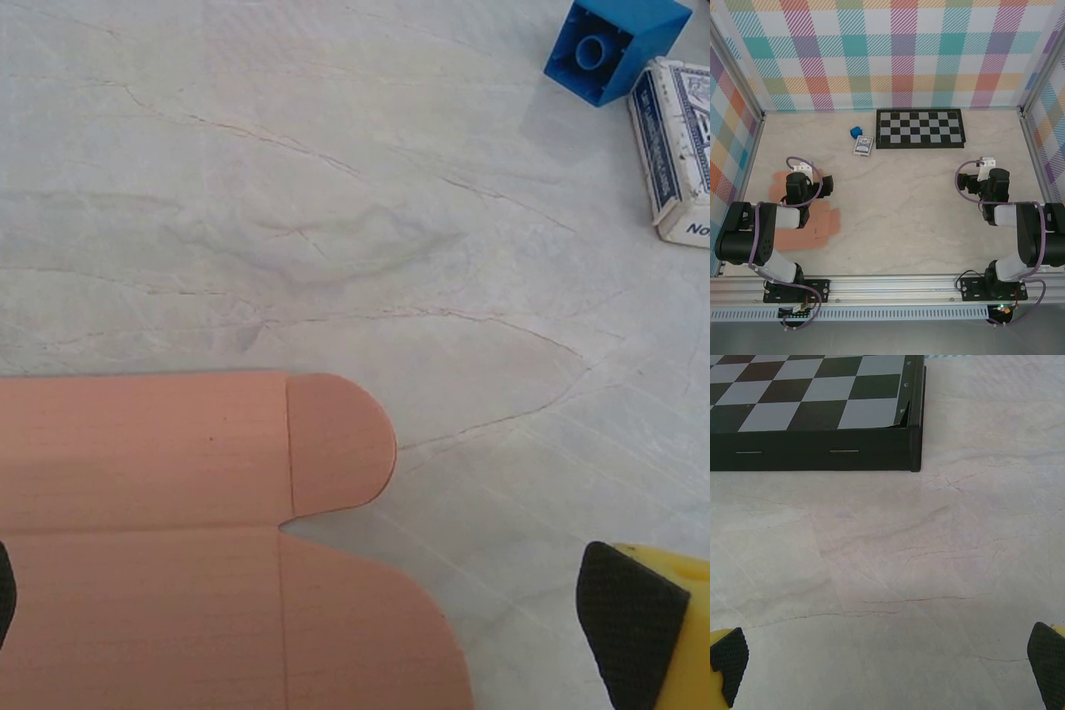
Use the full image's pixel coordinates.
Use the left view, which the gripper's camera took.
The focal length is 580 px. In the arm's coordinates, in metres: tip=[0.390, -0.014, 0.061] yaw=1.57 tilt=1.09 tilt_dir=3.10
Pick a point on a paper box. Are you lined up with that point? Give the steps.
Paper box: pixel (91, 444)
Where the gripper would land if lowered vertically: (280, 633)
Offset right in the image: about -0.049 m
Offset up in the image: about 0.045 m
Image right, in the arm's axes = (cos(yaw), sin(yaw)) = (cos(1.57), sin(1.57)) = (0.001, 1.000)
Image up, in the arm's axes = (-sin(yaw), cos(yaw)) = (-1.000, 0.001)
Move = offset right * image right + offset up * image up = -0.049 * (0.001, 1.000) + 0.045 * (-1.000, 0.001) = (-0.045, -0.049) m
New position = tip + move = (0.390, -0.014) + (-0.045, -0.049) = (0.345, -0.063) m
Length of the move = sqrt((-0.045)^2 + (-0.049)^2) = 0.067 m
Lined up (within 0.02 m)? 0.067 >= 0.02, so no
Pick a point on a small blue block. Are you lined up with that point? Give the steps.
Small blue block: pixel (610, 44)
Where the gripper would land if lowered vertically: (280, 633)
Offset right in the image: about 0.132 m
Offset up in the image: about 0.215 m
Image right, in the arm's axes = (cos(yaw), sin(yaw)) = (cos(1.57), sin(1.57)) = (0.001, 1.000)
Image up, in the arm's axes = (-sin(yaw), cos(yaw)) = (-1.000, 0.001)
Move = offset right * image right + offset up * image up = 0.132 * (0.001, 1.000) + 0.215 * (-1.000, 0.001) = (-0.215, 0.132) m
New position = tip + move = (0.390, -0.014) + (-0.215, 0.132) = (0.175, 0.118) m
Length of the move = sqrt((-0.215)^2 + 0.132^2) = 0.252 m
Lined up (within 0.02 m)? 0.252 >= 0.02, so no
